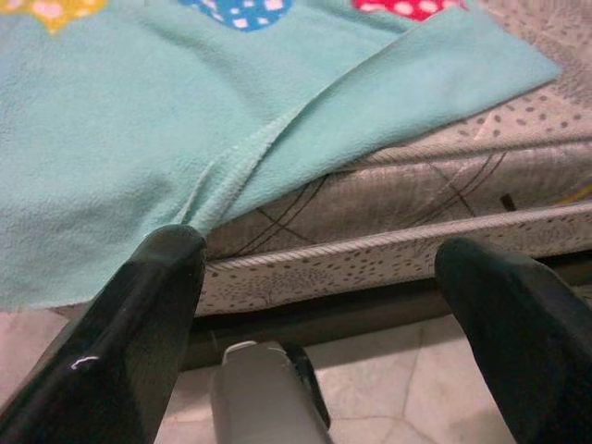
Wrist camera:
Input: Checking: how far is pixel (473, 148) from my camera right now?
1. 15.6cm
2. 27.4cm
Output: 2. 27.4cm
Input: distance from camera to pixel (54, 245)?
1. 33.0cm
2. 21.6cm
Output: 2. 21.6cm
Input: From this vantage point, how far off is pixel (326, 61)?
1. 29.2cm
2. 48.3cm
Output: 1. 29.2cm
